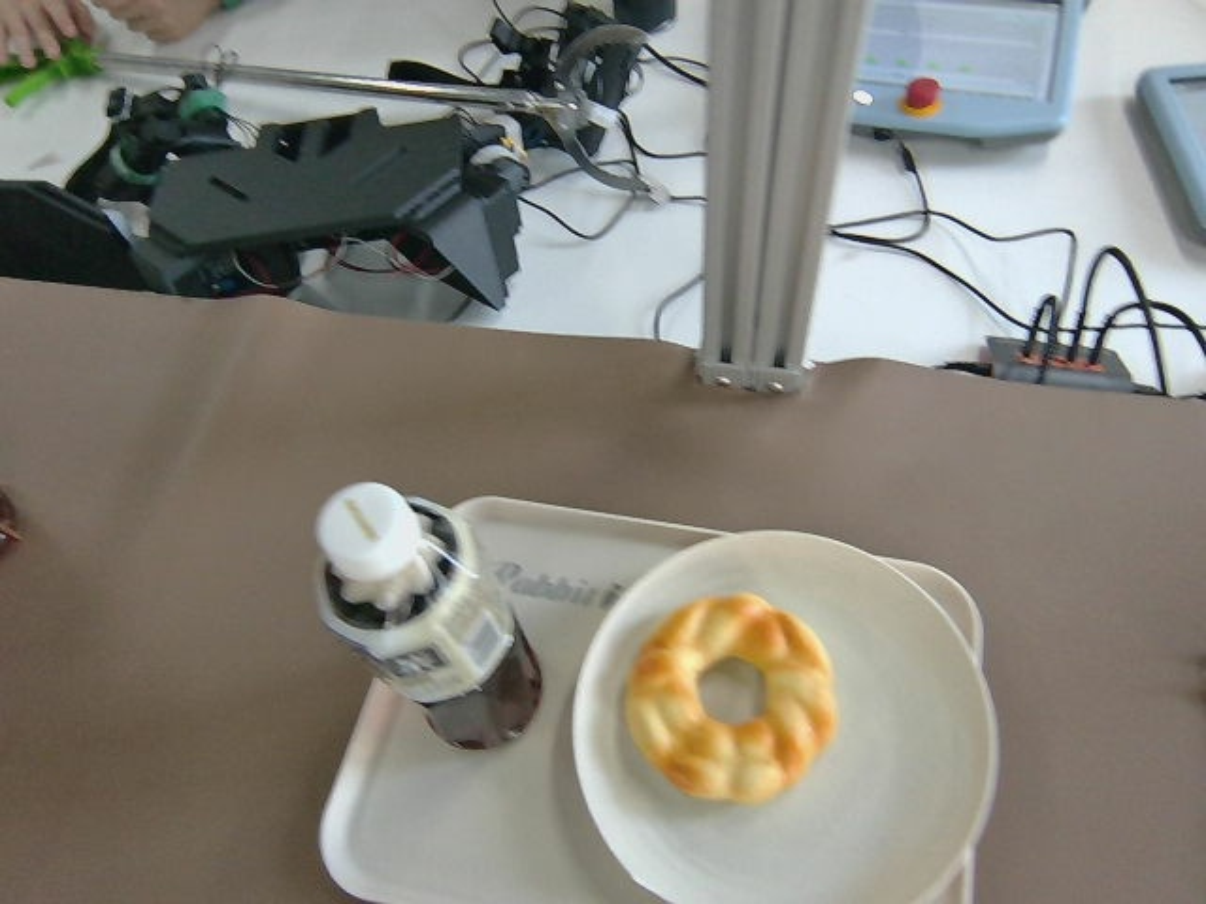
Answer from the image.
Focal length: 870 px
[request] What does the white cap at [366, 528] measure across?
[reply] Looks like 35 millimetres.
[request] depth of the white cap at [366, 528]
[reply] 323 millimetres or so.
